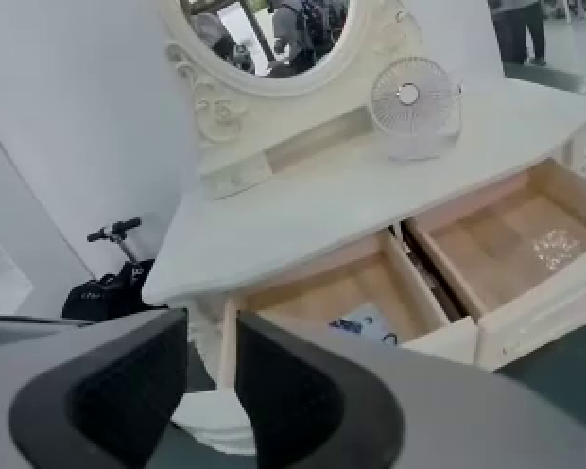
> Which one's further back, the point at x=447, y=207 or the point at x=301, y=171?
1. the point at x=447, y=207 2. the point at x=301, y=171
2.
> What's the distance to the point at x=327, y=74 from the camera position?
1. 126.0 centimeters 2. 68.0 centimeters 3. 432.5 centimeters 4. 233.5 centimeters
2.
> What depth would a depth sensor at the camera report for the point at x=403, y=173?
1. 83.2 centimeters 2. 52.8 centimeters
2.
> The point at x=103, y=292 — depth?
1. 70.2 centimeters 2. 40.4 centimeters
1.
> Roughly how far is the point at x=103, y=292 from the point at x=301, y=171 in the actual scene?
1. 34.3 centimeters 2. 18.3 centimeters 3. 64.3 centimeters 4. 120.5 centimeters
3.
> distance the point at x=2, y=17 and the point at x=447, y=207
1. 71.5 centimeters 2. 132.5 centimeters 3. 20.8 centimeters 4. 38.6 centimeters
2.
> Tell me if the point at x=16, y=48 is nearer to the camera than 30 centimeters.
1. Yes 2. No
2.
